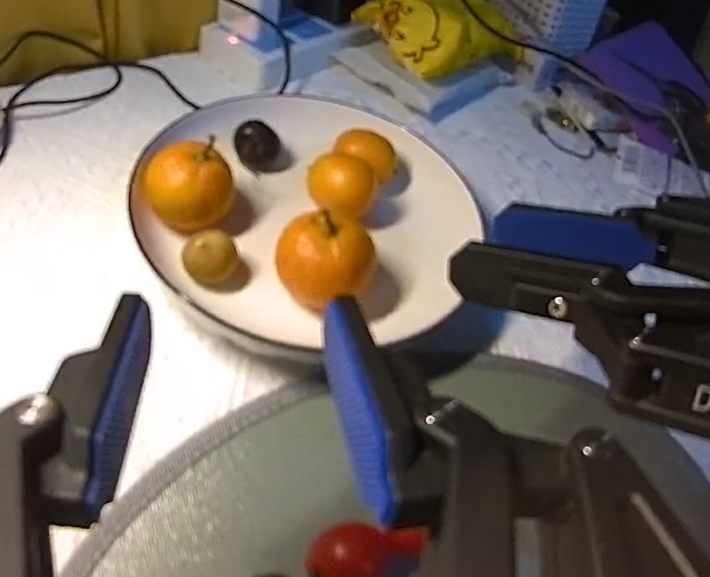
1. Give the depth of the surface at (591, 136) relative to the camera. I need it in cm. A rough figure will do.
41 cm
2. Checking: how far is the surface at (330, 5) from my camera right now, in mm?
382 mm
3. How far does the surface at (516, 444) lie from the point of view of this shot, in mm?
84 mm
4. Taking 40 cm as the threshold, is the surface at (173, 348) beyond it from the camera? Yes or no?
no
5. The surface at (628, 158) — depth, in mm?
390 mm
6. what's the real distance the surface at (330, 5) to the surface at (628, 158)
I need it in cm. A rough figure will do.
27 cm
